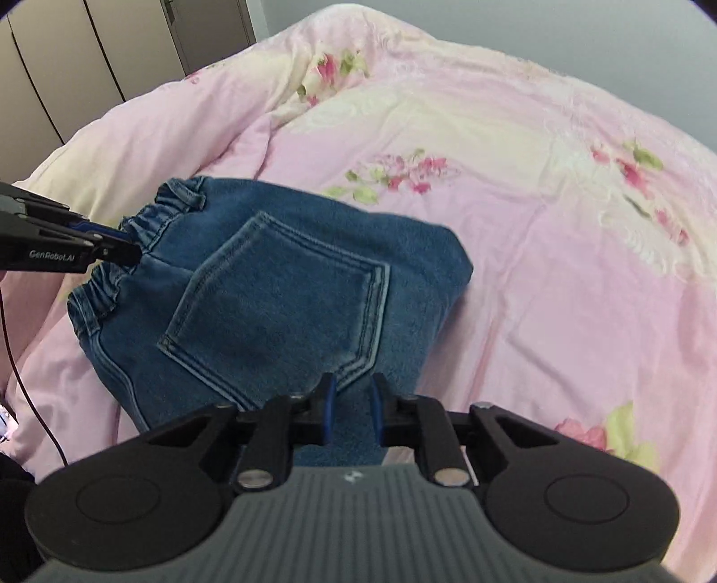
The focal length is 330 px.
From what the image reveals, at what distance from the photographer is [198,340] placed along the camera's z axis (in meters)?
0.20

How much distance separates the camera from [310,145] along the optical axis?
405 mm

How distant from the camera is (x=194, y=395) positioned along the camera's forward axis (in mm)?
189

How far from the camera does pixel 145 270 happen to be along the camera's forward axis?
225 mm

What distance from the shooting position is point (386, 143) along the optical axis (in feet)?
1.27

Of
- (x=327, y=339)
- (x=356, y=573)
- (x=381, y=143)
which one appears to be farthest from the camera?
(x=381, y=143)

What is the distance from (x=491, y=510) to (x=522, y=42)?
1.81 m

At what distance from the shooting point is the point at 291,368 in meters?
0.20

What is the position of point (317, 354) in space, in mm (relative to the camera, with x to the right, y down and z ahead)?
(-22, 32, 196)

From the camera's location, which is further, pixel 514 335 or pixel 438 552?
pixel 514 335

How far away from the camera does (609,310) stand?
23.0 cm

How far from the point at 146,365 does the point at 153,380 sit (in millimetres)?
14

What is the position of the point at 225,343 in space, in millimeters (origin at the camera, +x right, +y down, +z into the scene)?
(-84, 28, 204)

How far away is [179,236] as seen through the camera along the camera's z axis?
242mm

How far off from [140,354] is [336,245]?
0.533 ft

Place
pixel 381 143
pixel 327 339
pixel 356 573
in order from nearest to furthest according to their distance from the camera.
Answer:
pixel 356 573 < pixel 327 339 < pixel 381 143

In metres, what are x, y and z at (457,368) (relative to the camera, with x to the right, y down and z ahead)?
(0.072, 0.048, 0.223)

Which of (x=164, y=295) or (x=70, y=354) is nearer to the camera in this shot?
(x=164, y=295)

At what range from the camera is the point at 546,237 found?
0.28 metres

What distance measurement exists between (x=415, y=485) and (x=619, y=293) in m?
0.30

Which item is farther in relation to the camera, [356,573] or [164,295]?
[164,295]

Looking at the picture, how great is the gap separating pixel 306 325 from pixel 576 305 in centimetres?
21.9

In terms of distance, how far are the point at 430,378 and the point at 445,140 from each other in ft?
1.00
